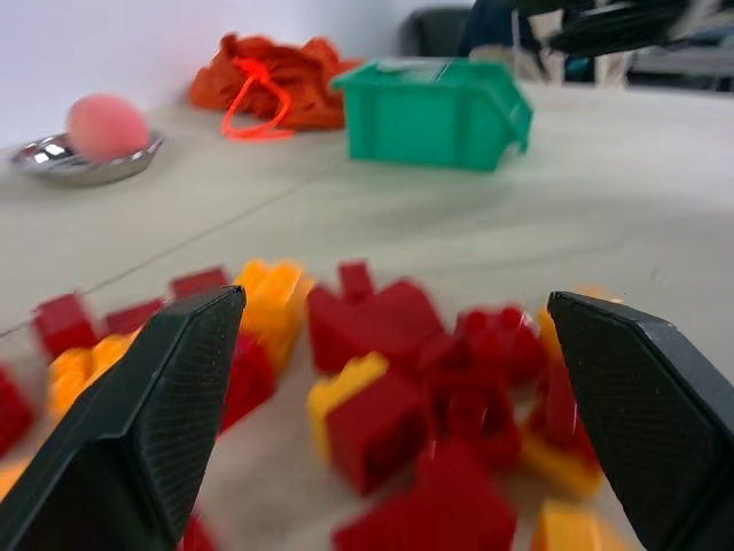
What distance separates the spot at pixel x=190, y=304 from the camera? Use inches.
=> About 3 inches
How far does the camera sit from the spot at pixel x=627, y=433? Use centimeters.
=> About 7 centimeters
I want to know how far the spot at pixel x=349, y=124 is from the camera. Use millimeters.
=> About 444 millimeters
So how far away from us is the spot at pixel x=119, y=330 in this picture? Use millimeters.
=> About 204 millimeters
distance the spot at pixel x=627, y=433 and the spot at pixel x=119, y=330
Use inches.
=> About 8 inches
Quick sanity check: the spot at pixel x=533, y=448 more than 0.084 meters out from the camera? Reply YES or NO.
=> YES
